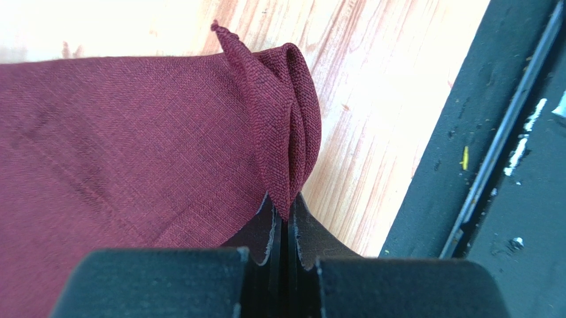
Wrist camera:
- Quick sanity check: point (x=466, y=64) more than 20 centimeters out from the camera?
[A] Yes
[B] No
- [B] No
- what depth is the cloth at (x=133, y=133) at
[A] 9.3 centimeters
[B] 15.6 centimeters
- [B] 15.6 centimeters
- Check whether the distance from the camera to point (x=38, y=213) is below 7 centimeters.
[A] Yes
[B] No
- [B] No
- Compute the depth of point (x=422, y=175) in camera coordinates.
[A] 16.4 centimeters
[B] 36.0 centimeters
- [A] 16.4 centimeters
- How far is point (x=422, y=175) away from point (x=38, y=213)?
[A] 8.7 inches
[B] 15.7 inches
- [A] 8.7 inches
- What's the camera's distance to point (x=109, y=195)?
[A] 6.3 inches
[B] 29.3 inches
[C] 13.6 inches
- [A] 6.3 inches
